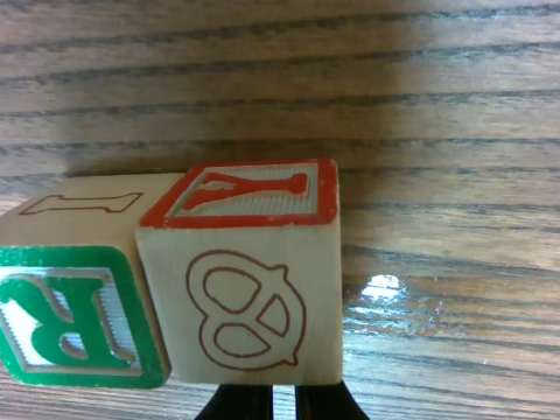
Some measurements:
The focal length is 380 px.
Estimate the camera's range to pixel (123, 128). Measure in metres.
0.079 metres
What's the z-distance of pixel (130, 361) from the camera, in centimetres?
6.5 centimetres
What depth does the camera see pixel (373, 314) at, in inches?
3.7 inches
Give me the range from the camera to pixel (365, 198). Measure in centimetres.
8.0 centimetres
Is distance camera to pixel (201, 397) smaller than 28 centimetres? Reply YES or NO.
YES
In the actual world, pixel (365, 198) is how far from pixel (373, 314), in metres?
0.032 metres
